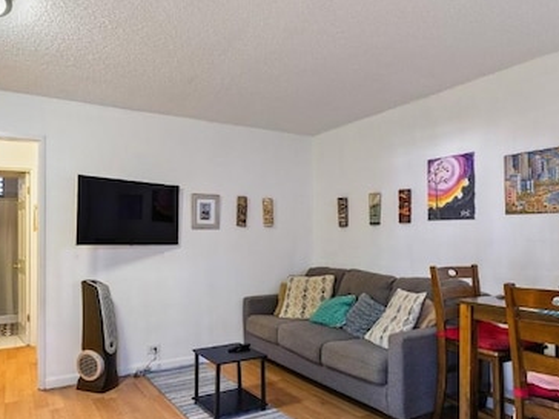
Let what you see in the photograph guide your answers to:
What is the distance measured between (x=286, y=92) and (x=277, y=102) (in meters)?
0.24

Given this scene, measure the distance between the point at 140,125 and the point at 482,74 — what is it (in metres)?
2.80

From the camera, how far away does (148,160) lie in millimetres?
3914

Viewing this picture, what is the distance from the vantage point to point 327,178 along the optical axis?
4745 mm

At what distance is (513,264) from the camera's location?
302 cm

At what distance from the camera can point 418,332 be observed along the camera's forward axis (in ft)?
8.95

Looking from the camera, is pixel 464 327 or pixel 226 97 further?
pixel 226 97

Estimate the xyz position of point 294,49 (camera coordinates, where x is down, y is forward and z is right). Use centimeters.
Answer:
(-98, 273, 8)

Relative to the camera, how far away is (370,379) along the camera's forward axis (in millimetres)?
2734

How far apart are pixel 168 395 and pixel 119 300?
3.22ft

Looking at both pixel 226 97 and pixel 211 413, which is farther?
pixel 226 97

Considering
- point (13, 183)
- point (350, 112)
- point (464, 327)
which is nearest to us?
point (464, 327)

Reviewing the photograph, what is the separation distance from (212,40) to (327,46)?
70 cm

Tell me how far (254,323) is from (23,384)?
6.74 feet

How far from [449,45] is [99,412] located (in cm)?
333

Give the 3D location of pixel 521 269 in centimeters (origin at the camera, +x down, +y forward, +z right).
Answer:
(41, 299, 162)

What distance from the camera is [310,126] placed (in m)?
4.56

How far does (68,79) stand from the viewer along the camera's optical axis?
3.08m

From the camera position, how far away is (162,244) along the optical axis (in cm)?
386

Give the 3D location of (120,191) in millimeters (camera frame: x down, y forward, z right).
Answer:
(-152, 3587, -1368)

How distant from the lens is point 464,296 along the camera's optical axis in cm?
291

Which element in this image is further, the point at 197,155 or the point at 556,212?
the point at 197,155

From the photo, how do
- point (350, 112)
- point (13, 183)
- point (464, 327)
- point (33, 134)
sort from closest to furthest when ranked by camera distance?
point (464, 327)
point (33, 134)
point (350, 112)
point (13, 183)
